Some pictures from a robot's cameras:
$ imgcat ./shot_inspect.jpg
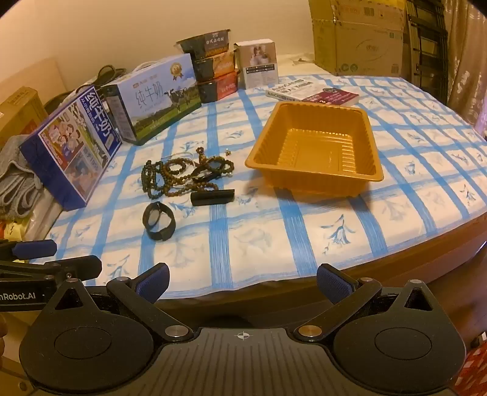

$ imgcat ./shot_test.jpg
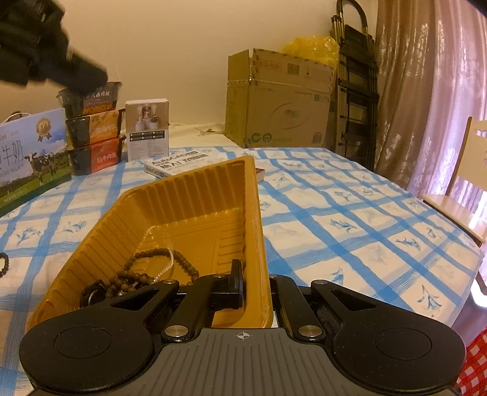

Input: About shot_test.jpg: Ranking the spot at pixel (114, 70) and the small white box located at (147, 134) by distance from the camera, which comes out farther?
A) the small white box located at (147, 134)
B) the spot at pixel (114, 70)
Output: B
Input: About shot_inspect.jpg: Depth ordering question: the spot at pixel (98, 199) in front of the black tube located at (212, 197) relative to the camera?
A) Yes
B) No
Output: B
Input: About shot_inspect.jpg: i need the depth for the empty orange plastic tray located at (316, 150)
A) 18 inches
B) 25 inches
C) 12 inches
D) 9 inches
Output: A
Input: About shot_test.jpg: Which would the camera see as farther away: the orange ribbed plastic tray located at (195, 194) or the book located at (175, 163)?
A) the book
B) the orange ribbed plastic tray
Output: A
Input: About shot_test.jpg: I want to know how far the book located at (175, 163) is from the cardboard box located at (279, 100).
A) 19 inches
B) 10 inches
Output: A
